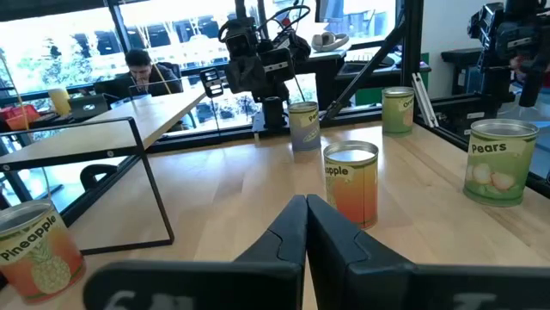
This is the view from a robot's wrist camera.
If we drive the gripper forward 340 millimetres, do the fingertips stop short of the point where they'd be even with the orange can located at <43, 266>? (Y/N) N
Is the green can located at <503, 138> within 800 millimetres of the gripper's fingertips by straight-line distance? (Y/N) Y
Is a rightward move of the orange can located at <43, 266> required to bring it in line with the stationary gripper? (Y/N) Y
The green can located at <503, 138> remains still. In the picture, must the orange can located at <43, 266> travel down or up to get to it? up
